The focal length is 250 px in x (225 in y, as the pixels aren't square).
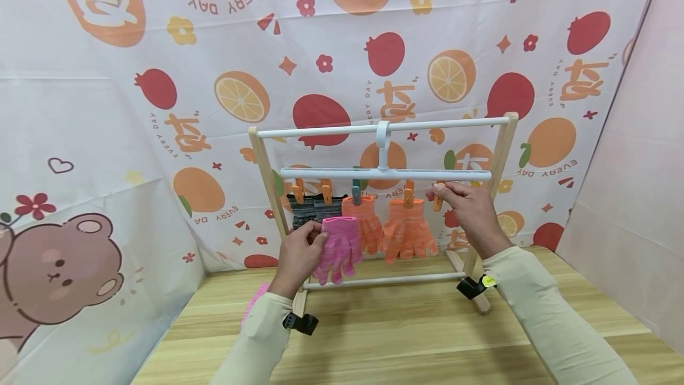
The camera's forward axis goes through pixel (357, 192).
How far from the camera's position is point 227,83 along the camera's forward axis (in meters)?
0.472

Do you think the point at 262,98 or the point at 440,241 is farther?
the point at 440,241

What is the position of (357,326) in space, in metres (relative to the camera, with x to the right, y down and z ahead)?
(-0.001, 0.320, 0.540)

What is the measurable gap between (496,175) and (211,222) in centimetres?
66.4

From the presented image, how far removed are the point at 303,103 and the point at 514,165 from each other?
540 mm

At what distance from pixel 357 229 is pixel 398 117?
0.268 metres

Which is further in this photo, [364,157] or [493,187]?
[364,157]

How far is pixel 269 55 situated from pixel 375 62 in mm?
192

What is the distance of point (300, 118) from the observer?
0.505 metres

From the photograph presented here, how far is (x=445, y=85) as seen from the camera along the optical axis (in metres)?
0.505

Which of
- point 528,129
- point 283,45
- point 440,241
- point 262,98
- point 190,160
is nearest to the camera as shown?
point 283,45

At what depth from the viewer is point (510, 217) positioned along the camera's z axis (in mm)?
720

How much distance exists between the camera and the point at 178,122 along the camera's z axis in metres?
0.505

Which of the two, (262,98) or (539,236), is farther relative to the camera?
(539,236)

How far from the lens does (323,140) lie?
1.749ft

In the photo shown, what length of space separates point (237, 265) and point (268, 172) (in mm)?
425

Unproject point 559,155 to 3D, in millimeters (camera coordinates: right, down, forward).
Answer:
(504, -100, 630)

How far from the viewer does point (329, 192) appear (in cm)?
46.5

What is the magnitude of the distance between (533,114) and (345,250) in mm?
545

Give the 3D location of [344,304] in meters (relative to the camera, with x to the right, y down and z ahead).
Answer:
(-0.032, 0.298, 0.600)

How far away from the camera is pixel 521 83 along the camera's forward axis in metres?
0.538

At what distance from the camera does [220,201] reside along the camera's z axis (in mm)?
603

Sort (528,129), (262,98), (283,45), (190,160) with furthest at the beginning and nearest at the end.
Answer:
1. (528,129)
2. (190,160)
3. (262,98)
4. (283,45)
